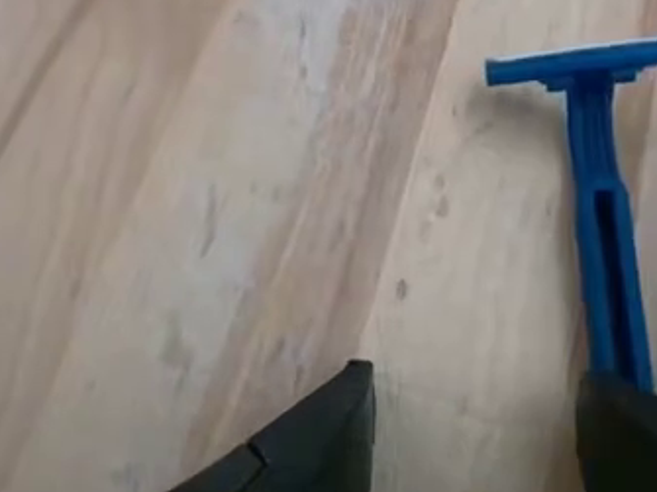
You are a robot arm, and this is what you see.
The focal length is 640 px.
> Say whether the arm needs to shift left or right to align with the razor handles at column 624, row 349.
right
